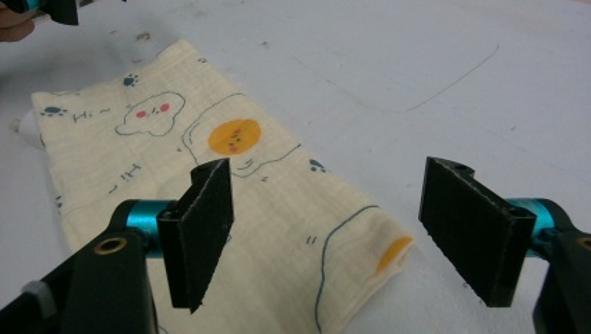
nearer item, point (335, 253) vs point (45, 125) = point (335, 253)
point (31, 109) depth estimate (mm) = 284
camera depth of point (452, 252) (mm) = 85
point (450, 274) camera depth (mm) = 143
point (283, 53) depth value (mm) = 287
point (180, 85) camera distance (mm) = 274
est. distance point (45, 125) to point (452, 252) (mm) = 323
